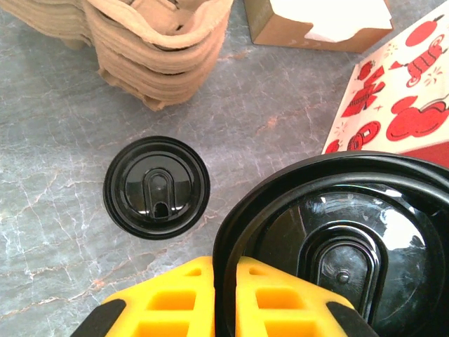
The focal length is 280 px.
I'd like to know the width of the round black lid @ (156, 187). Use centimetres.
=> Around 8.9 cm.
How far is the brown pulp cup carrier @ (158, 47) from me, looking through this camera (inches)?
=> Around 7.8 in.
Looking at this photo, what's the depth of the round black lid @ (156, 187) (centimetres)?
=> Around 25.2 cm.
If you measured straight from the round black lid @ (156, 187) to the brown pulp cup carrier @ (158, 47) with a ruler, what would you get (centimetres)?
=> Around 11.9 cm.
